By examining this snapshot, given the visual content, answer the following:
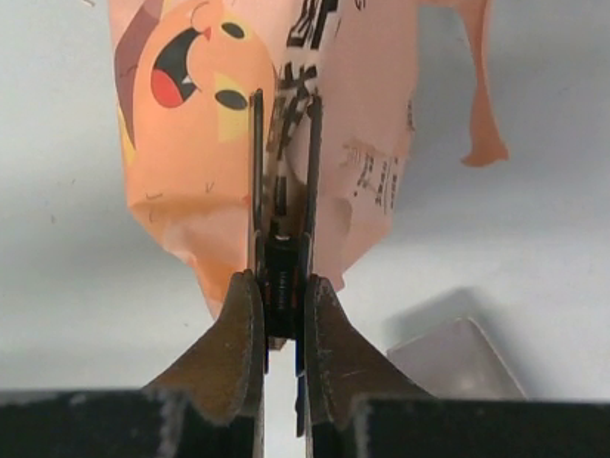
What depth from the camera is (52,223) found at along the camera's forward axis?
1.067 ft

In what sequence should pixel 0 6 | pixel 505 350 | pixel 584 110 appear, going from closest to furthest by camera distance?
pixel 0 6 → pixel 584 110 → pixel 505 350

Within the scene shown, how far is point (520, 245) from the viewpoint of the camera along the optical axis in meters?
0.338

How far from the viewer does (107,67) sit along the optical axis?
30.9 cm

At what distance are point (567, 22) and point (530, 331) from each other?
0.582ft

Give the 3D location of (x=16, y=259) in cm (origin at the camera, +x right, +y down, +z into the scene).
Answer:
(-16.6, 1.7, 32.8)

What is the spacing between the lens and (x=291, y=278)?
5.63 inches

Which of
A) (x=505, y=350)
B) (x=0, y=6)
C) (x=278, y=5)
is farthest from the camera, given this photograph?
(x=505, y=350)

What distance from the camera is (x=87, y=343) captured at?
1.114 feet

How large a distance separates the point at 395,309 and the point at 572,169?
129 mm

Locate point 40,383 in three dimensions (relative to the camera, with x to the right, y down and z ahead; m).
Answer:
(-0.159, 0.093, 0.344)

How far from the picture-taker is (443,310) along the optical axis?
0.344m

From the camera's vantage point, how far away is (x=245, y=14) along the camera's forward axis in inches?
8.07

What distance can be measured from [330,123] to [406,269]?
0.528 ft

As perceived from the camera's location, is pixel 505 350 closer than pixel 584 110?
No

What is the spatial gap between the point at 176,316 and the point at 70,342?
66mm

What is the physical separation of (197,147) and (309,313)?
0.428 feet

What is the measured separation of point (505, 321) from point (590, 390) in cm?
7.3

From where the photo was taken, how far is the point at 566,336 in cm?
35.0

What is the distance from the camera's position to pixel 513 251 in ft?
1.111

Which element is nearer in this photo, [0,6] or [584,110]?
[0,6]

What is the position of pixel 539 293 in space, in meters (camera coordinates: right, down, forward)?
(0.139, 0.038, 0.344)
